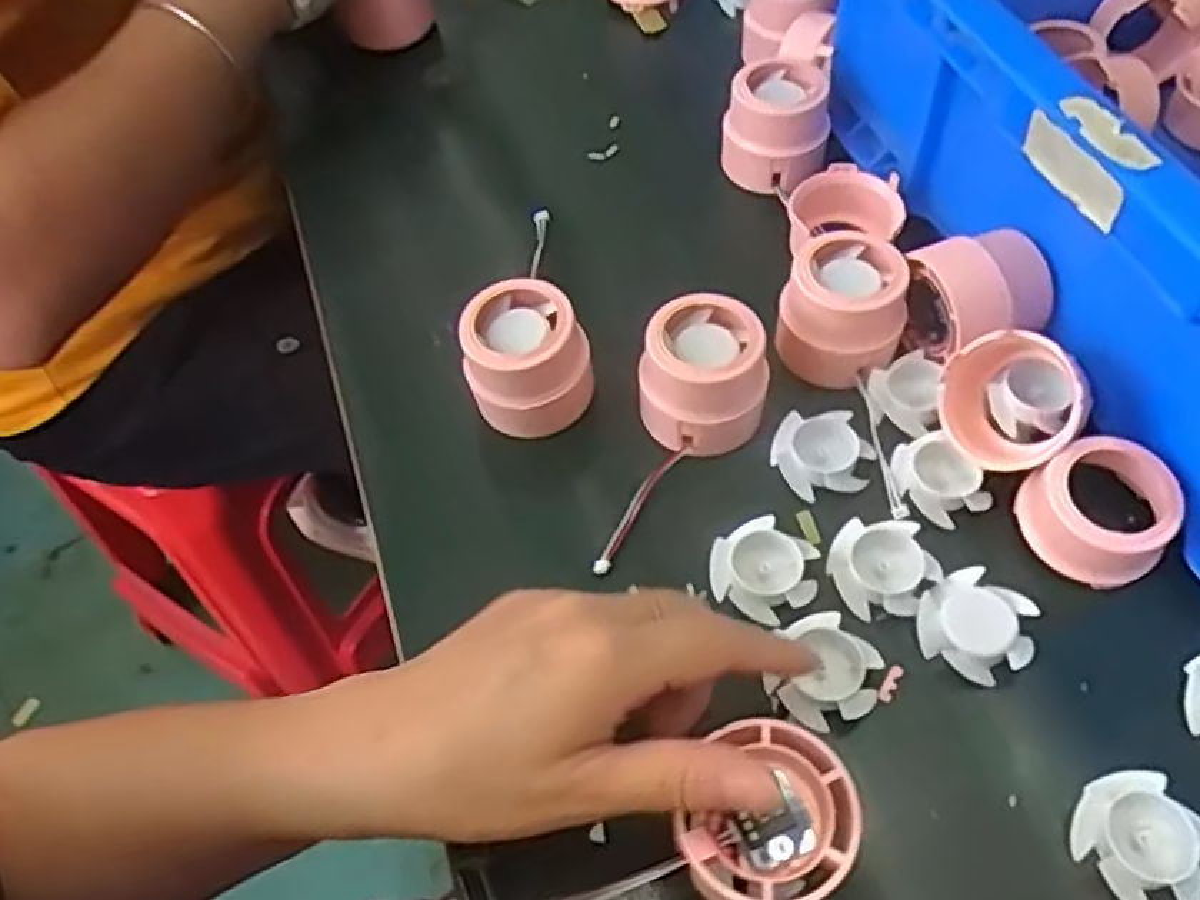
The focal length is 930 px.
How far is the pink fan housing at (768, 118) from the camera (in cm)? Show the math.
Edge pixels: (773, 57), (773, 194)
Real size ≈ 7.2 cm
Size in the image = 194 − 57 = 137 px
Depth = focal length × real size ÷ size in the image = 930 × 7.2 ÷ 137 = 48.9 cm
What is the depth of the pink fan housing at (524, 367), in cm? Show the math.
Edge pixels: (524, 277), (524, 439)
Real size ≈ 7.1 cm
Size in the image = 439 − 277 = 162 px
Depth = focal length × real size ÷ size in the image = 930 × 7.1 ÷ 162 = 40.8 cm
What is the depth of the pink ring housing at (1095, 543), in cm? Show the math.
Edge pixels: (1013, 511), (1186, 511)
Real size ≈ 6.5 cm
Size in the image = 1186 − 1013 = 173 px
Depth = focal length × real size ÷ size in the image = 930 × 6.5 ÷ 173 = 34.9 cm
